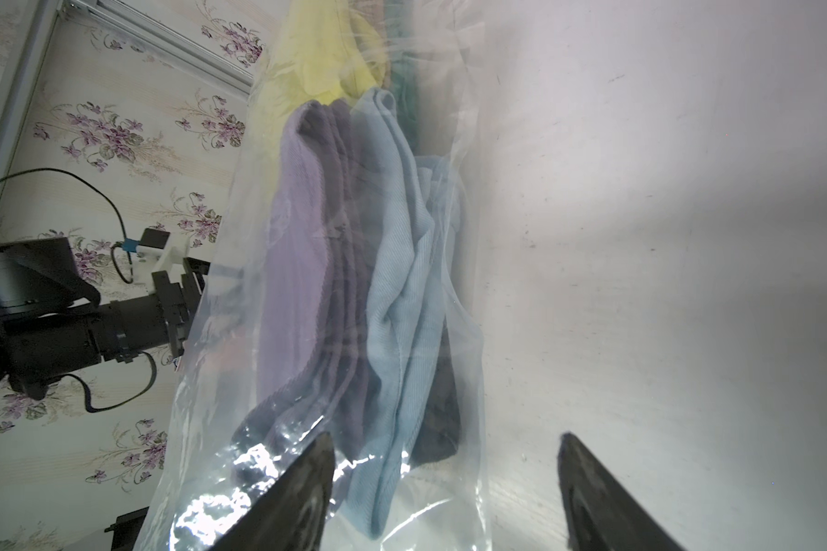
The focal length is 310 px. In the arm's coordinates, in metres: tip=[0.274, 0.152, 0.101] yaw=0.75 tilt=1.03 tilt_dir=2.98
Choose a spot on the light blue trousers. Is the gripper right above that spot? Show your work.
Light blue trousers: at (400, 267)
Where the gripper would land: (573, 418)
Gap right in the picture ≈ -0.073 m
Gap up in the picture ≈ 0.079 m
Picture right, in the arm's axes = (cos(yaw), sin(yaw)) = (cos(0.75), sin(0.75)) = (0.732, 0.682)
Picture up, in the arm's axes = (-sin(yaw), cos(yaw)) = (-0.682, 0.732)
Move = gap right × picture right + gap up × picture up = -0.073 × (0.732, 0.682) + 0.079 × (-0.682, 0.732) = (-0.107, 0.008) m
Goal = tip + move = (0.274, 0.152) + (-0.107, 0.008) = (0.167, 0.160) m
Length of the move = √((-0.107)² + 0.008²) = 0.107 m
Lined up (within 0.02 m)? 0.107 ≥ 0.02, so no
